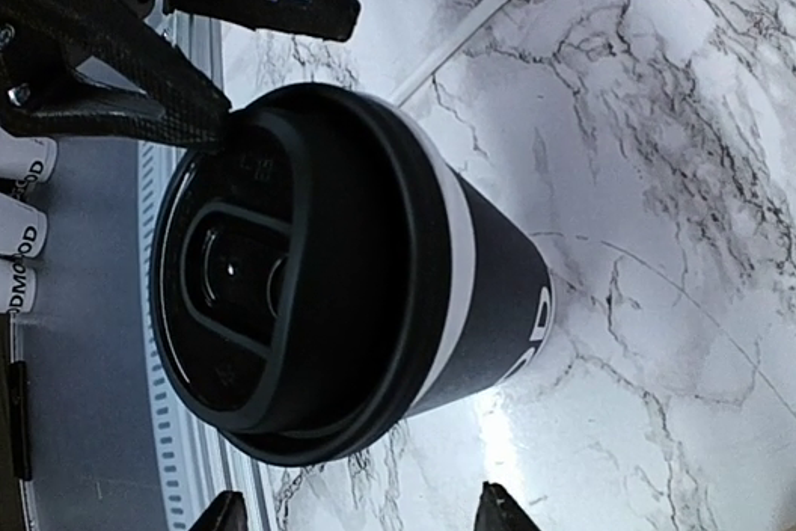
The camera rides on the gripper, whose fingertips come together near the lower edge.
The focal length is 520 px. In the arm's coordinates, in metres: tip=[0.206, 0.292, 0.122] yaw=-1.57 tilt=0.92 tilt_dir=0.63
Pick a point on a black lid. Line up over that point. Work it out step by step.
Black lid: at (315, 219)
Spot straight below the gripper: (540, 443)
Error right in the picture ≈ 0.008 m (as if seen from straight overhead; perspective puts the point's pixel left of the landing spot)
Error up in the picture ≈ 0.053 m
Picture right, in the arm's axes = (cos(yaw), sin(yaw)) = (cos(-1.57), sin(-1.57)) = (0.001, -1.000)
Picture up, in the arm's axes = (-sin(yaw), cos(yaw)) = (1.000, 0.001)
Move = error right × picture right + error up × picture up = 0.008 × (0.001, -1.000) + 0.053 × (1.000, 0.001) = (0.053, -0.008) m
Goal = tip + move = (0.206, 0.292) + (0.053, -0.008) = (0.259, 0.284) m
Distance to move = √(0.053² + (-0.008)²) = 0.054 m
Lined up already (within 0.02 m)? 0.054 ≥ 0.02, so no
